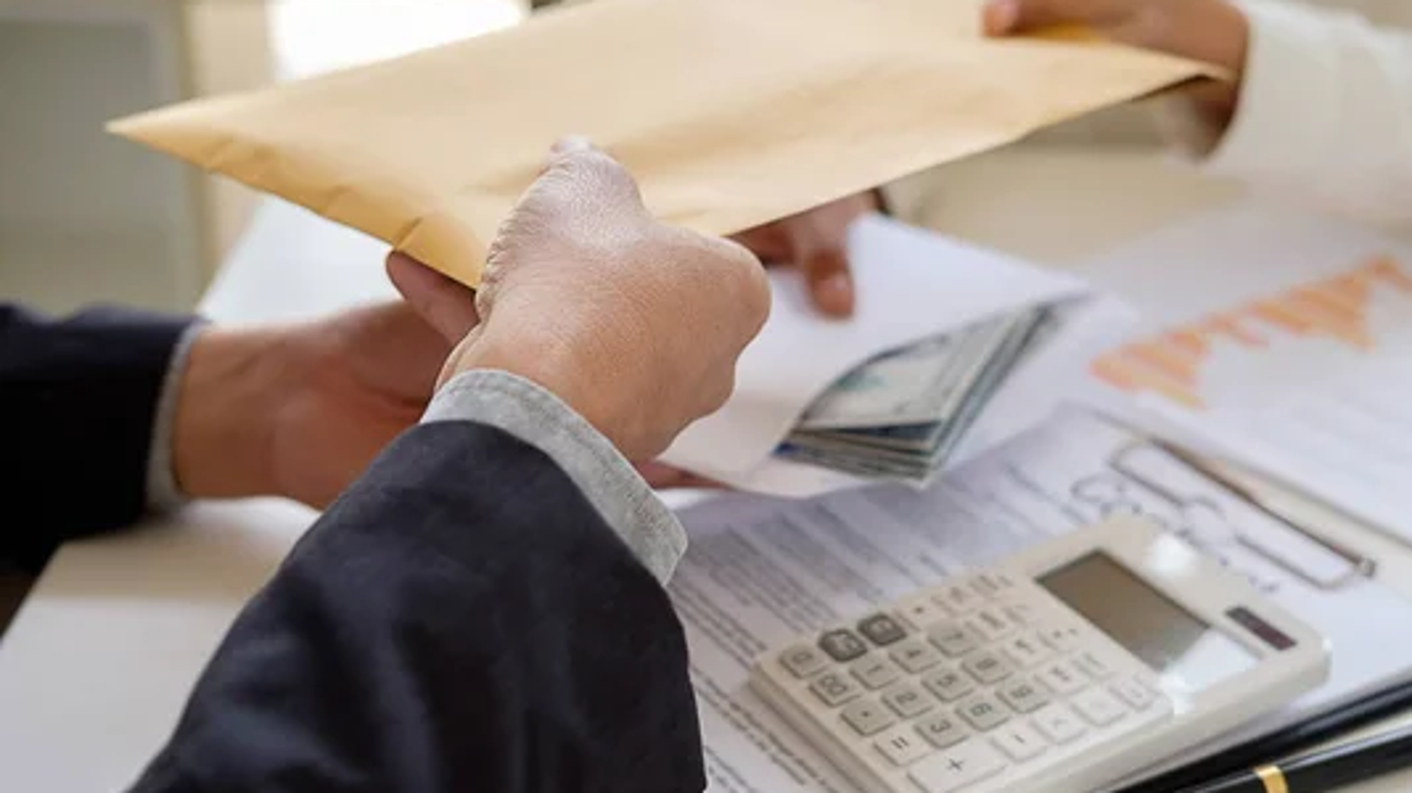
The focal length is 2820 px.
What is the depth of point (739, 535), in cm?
75.5
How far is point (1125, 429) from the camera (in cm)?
81.2
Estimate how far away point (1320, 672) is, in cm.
68.3
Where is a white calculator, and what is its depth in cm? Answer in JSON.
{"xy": [1040, 675], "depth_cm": 67.4}
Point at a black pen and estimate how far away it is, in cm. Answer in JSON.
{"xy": [1294, 781], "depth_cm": 65.6}
